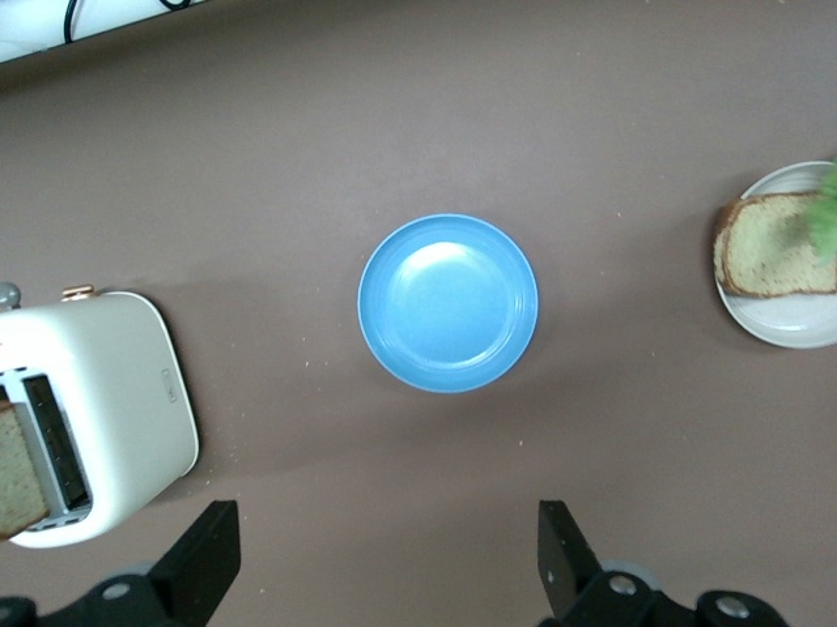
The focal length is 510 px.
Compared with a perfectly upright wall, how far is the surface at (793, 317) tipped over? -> About 81°.
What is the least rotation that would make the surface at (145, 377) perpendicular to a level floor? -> About 1°.
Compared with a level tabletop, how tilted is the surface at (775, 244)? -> About 9°.
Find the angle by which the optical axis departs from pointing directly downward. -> About 7°.
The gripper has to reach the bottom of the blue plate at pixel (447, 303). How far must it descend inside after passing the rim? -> About 1.4 cm.
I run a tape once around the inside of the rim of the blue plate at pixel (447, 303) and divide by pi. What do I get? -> About 18.7 cm.
